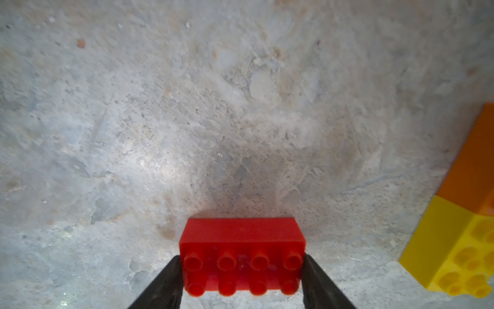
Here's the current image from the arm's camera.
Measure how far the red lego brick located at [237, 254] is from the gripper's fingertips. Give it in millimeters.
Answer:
My estimate: 13 mm.
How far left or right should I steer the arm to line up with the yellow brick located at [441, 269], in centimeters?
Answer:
Around 10.6 cm right.
